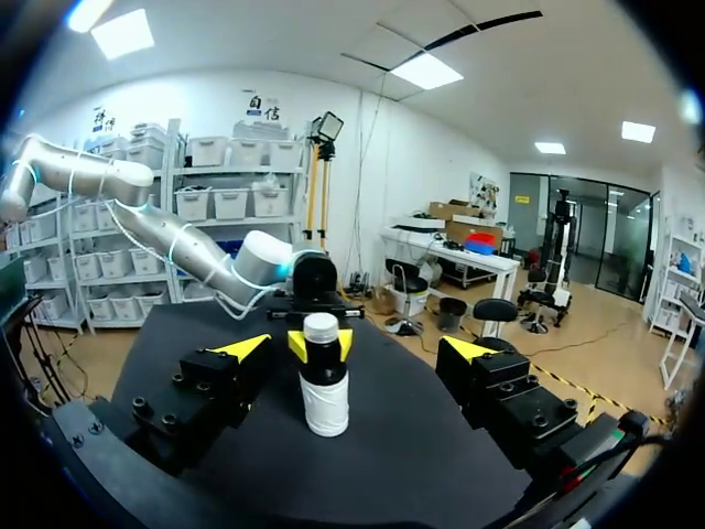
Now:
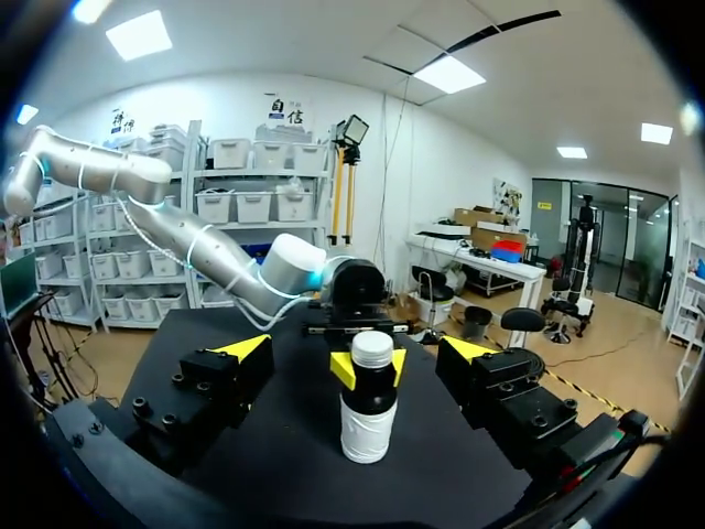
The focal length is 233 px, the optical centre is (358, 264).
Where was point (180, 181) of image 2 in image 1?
[159, 179]
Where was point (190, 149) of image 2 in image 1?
[169, 147]
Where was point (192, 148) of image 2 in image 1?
[171, 146]
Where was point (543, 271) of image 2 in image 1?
[518, 263]
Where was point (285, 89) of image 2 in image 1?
[263, 86]
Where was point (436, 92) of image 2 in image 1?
[413, 88]
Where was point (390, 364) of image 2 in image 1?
[336, 340]
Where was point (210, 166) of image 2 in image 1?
[189, 164]
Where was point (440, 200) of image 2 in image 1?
[415, 194]
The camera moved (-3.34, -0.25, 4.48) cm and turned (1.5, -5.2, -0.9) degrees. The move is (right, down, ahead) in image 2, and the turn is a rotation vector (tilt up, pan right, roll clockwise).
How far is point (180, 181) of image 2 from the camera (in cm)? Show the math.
In image 1: (159, 179)
Lens distortion: too large to triangulate
Depth by eye: about 127.0 cm
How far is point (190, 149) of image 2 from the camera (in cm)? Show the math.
In image 1: (169, 147)
Lens distortion: too large to triangulate
Depth by eye: about 118.5 cm
